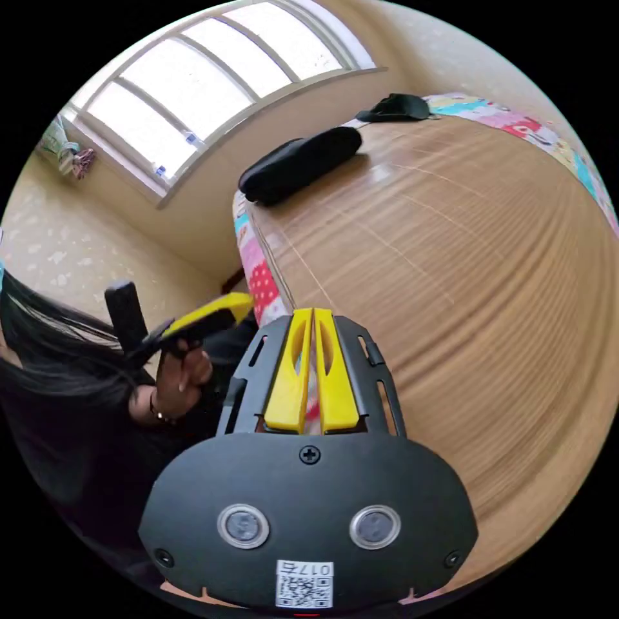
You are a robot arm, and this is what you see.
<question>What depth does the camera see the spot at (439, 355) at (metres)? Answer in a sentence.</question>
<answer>Measured from the camera, the spot at (439, 355) is 0.12 m away.</answer>
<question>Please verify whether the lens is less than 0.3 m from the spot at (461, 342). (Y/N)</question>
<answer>Y</answer>
